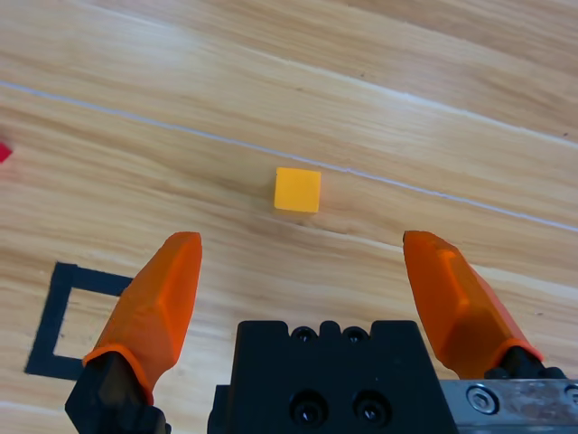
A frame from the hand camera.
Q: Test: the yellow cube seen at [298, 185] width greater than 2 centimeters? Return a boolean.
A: True
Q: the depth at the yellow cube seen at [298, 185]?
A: ~32.4 centimeters
